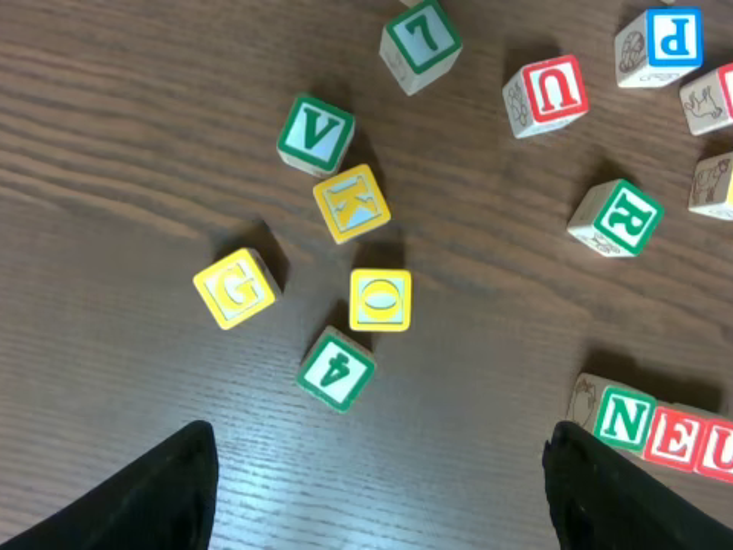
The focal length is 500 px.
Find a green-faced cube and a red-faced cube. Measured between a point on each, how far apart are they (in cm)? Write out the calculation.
Green-faced cube: pixel (616, 219), depth ≈ 25.2 cm
Red-faced cube: pixel (729, 448), depth ≈ 25.9 cm
Difference in the image plane ≈ 13.6 cm
Depth difference = 25.9 - 25.2 = 0.7 cm
Total distance = √(difference in the image plane² + depth difference²) = √(13.6² + 0.7²) = 13.6 cm
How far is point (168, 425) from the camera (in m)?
0.267
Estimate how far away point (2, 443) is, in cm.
26.0
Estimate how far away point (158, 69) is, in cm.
26.2
